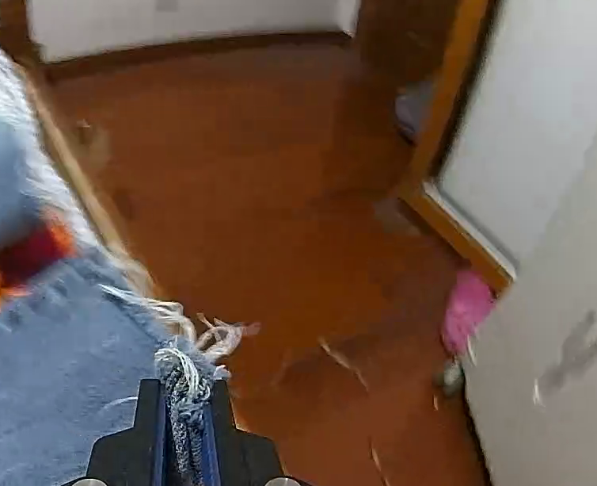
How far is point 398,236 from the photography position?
121.0 centimetres

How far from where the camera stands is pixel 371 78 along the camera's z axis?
192.5 cm

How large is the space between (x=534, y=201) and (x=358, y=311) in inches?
17.84

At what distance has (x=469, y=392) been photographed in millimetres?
811

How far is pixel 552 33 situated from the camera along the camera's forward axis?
2.658 ft

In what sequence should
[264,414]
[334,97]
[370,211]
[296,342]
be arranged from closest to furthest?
1. [264,414]
2. [296,342]
3. [370,211]
4. [334,97]

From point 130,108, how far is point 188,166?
342 mm

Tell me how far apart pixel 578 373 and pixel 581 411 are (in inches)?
2.02

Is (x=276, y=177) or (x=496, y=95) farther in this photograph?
(x=276, y=177)

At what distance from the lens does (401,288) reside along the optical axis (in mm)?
1080

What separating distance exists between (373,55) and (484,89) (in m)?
1.077

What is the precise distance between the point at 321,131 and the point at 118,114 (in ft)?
2.023

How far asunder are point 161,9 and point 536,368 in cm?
158.2

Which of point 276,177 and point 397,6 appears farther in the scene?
point 397,6

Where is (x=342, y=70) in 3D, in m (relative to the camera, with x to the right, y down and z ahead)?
(0.204, -0.699, 1.922)

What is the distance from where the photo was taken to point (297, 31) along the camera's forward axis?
201.8cm

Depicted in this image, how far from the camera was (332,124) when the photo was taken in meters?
1.553

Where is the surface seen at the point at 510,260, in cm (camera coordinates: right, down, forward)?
(49.4, 3.1, 105.7)

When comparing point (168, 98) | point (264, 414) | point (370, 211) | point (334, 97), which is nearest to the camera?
point (264, 414)

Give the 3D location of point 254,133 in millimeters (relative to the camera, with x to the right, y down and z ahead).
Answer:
(-120, -318, 1401)

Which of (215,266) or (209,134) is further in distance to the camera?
(209,134)

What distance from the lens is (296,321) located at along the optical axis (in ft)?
3.100

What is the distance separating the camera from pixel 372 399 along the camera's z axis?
2.810ft
